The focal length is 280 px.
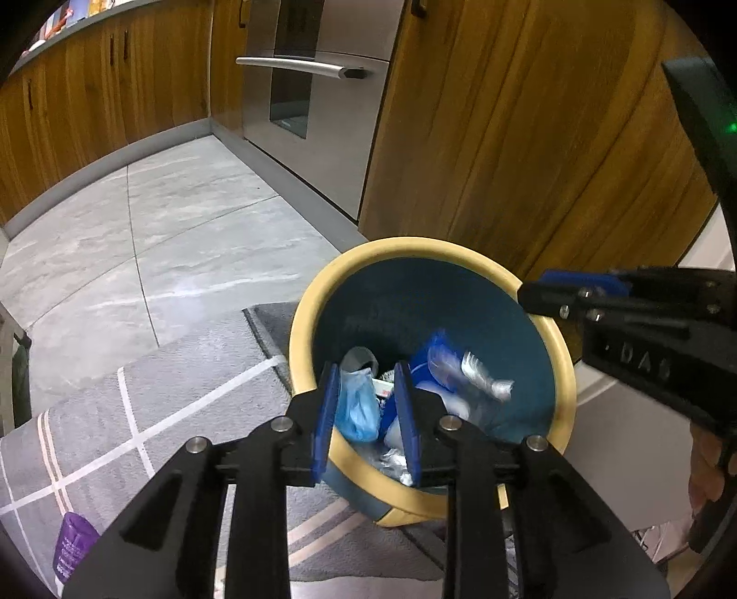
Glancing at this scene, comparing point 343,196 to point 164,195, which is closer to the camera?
point 343,196

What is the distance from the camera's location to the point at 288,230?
2.182 feet

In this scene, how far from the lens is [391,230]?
0.472 meters

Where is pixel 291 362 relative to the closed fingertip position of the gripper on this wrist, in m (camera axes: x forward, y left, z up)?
(0.049, 0.048, -0.005)

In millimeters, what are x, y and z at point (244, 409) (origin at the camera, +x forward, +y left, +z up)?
(182, 87, -78)

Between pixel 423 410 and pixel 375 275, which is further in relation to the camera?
pixel 375 275

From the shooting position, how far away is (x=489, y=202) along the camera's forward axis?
312mm

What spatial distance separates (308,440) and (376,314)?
25.7 centimetres

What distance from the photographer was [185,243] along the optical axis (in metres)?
0.585

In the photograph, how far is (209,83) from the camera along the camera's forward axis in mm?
816

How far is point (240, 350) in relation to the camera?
0.687ft

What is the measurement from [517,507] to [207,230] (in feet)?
2.485

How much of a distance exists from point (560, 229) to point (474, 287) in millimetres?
125

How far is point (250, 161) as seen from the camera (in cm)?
81.6

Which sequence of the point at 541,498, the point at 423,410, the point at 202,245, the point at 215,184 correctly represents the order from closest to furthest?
the point at 541,498, the point at 423,410, the point at 202,245, the point at 215,184

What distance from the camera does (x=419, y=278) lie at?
305 millimetres

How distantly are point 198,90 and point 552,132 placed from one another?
1.339 metres

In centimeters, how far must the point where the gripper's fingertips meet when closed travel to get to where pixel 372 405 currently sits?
16.7

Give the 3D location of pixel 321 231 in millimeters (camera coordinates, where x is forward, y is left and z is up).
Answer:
(664, 104, 171)

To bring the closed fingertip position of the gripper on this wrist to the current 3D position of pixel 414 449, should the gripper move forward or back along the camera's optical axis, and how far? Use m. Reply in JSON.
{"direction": "back", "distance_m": 0.057}

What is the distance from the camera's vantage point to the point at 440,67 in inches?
10.00

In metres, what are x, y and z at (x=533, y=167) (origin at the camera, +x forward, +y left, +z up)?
(0.247, -0.186, 0.148)

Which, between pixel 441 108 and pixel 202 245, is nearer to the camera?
pixel 441 108

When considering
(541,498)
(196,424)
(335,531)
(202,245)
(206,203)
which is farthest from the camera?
(206,203)

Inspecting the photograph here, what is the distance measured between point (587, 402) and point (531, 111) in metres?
0.302

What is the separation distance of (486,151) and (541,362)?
0.806 ft

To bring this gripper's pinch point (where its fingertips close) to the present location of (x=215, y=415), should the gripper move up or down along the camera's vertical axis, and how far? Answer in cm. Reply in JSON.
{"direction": "down", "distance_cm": 4.8}
